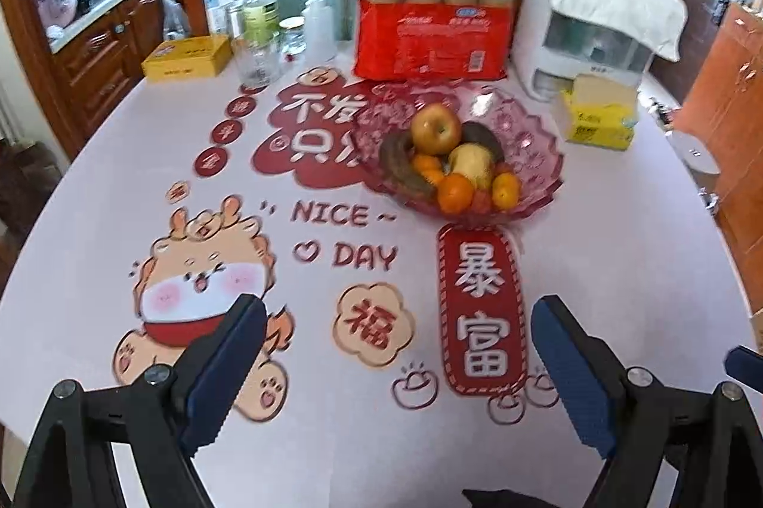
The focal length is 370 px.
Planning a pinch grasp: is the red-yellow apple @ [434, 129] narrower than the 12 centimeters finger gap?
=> yes
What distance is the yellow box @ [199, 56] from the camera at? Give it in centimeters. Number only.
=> 61.1
